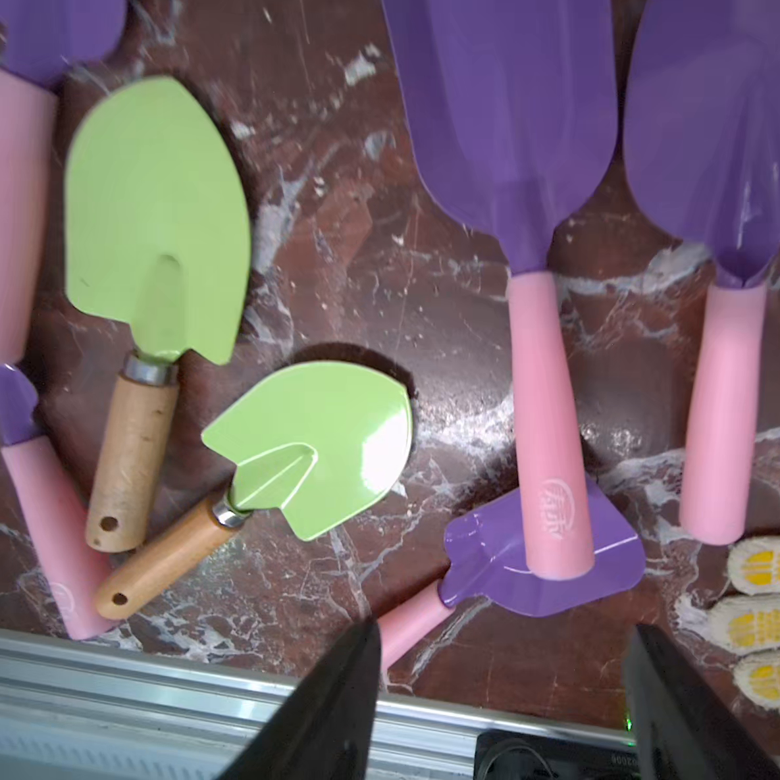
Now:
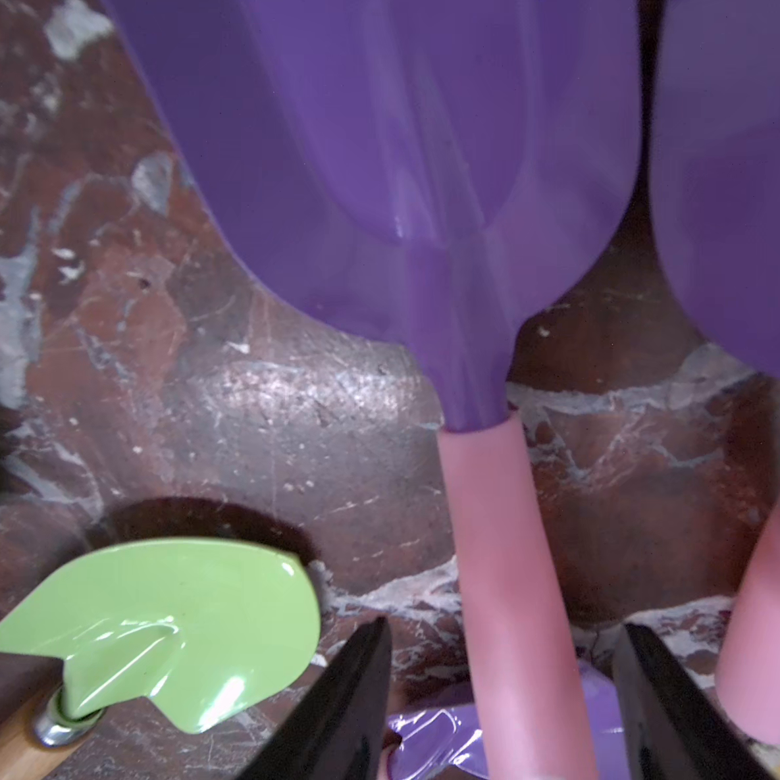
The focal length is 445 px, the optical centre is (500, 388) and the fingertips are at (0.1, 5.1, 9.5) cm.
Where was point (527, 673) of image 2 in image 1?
[548, 430]
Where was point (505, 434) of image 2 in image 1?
[544, 278]
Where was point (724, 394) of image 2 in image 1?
[675, 285]
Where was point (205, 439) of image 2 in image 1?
[365, 301]
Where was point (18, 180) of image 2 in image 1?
[308, 141]
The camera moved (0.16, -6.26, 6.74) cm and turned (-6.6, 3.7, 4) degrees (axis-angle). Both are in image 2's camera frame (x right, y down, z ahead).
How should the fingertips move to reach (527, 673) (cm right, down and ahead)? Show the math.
In image 1: (548, 430)
Lens distortion: small
Corrected for the turn = (548, 430) rotated by (6.6, -3.7, -4) degrees = (520, 376)
Shift in y = 376 - 673 = -297 px
Pixels from centre = 376 - 388 = -12 px
Depth = (focal length * move down - pixels from centre * move ahead) / shift = (445 * (-6.26) - (-12) * 6.74) / (-297) = (-2785.7 - (-80.88)) / (-297) = -2704.82 / (-297) = 9.1 cm
Right of the camera ~ 0.6 cm
Down from the camera ~ 5.5 cm
From the fingertips = (right, down, depth) - fingertips = (0.6, 5.5, 9.1) - (0.1, 5.1, 9.5) = (0.5, 0.4, -0.4) cm
Between the fingers? yes
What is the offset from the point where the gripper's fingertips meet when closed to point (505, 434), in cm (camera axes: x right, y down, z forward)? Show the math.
In image 1: (544, 278)
Lens distortion: small
Corrected for the turn = (544, 278) rotated by (6.6, -3.7, -4) degrees = (506, 220)
Shift in y = 220 - 434 = -214 px
Pixels from centre = 220 - 388 = -168 px
Depth = (focal length * move down - pixels from centre * move ahead) / shift = (445 * (-6.26) - (-168) * 6.74) / (-214) = (-2785.7 - (-1132.32)) / (-214) = -1653.38 / (-214) = 7.7 cm
Right of the camera = (x - centre x) * depth / focal length = (505 - 500) * 7.7 / 445 = 0.1 cm
Down from the camera = (y - centre y) * depth / focal length = (434 - 388) * 7.7 / 445 = 0.8 cm
From the fingertips = (right, down, depth) - fingertips = (0.1, 0.8, 7.7) - (0.1, 5.1, 9.5) = (0.0, -4.3, -1.8) cm
Between the fingers? no
